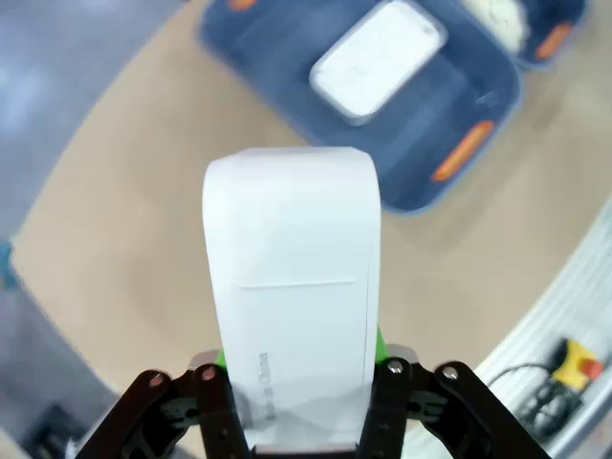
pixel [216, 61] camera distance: 36.3 cm.
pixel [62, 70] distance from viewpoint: 124.2 cm.
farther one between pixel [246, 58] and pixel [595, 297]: Pixel [595, 297].
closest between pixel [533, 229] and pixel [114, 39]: Pixel [533, 229].
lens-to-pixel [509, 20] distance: 29.3 cm.
